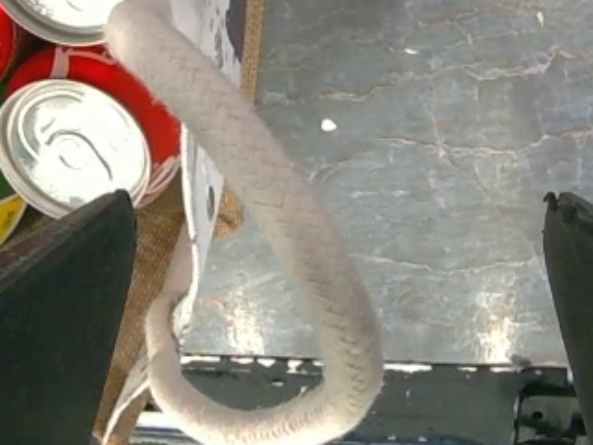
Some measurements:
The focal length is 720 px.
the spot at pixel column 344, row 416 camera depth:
5.3 inches
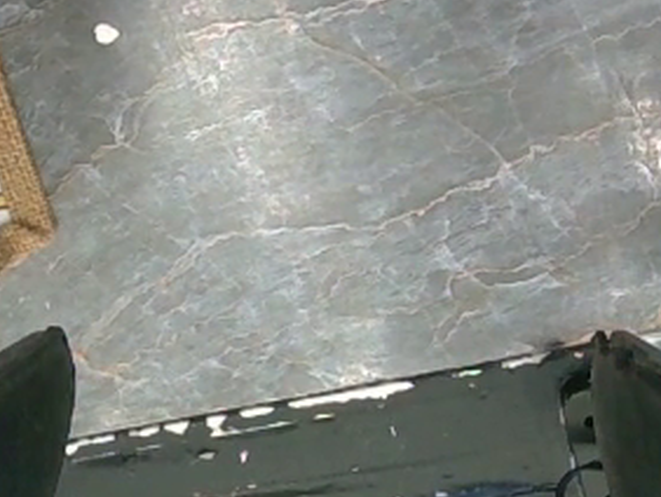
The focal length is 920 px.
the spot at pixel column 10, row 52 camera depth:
11.3 inches
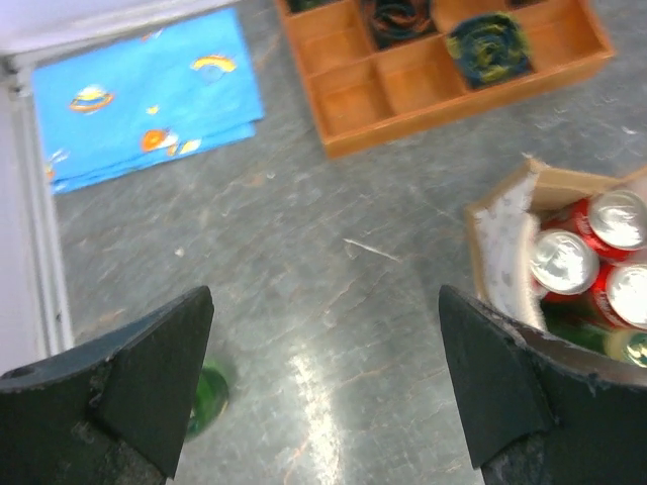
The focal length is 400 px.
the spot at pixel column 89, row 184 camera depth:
19.6 inches
